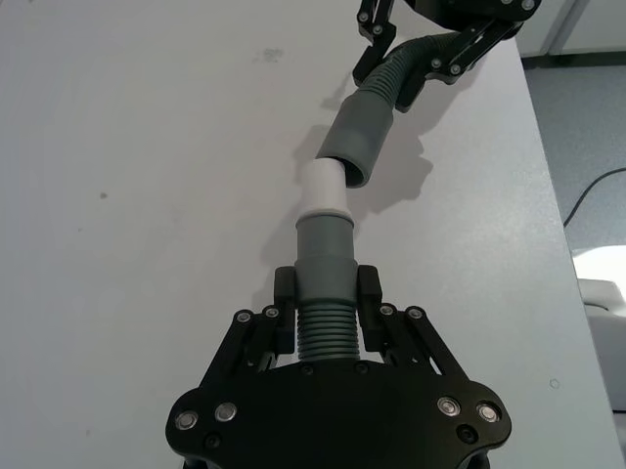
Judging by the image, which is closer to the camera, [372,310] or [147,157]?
[372,310]

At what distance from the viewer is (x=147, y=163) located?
0.296 meters

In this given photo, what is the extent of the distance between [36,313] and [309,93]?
25.3 centimetres

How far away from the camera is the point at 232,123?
30.7 cm

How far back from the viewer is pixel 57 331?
0.806 feet

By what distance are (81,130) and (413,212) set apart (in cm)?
27.6

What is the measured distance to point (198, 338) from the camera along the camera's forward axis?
0.236m

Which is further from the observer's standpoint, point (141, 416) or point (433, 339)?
point (141, 416)

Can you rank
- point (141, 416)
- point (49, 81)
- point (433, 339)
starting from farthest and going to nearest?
point (49, 81) → point (141, 416) → point (433, 339)

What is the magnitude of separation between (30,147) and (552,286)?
402 millimetres

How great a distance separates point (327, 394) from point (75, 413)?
19.6cm

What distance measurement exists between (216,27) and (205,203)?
19.1 cm

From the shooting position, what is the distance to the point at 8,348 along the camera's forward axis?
243 millimetres

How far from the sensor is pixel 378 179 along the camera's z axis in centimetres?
27.8

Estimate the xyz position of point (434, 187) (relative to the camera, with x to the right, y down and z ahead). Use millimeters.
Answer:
(85, -29, 272)

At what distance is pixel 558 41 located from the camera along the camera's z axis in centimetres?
118.8

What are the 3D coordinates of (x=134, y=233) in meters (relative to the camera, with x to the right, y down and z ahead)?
(-0.127, 0.003, 0.271)

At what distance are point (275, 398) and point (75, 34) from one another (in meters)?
0.424

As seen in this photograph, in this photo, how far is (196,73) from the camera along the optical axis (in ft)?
1.098

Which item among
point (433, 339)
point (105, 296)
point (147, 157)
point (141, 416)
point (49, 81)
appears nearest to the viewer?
point (433, 339)

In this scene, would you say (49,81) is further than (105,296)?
Yes

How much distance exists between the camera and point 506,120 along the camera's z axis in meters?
0.296

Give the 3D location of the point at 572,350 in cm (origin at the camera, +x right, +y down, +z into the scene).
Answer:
(14.8, 7.0, 21.9)
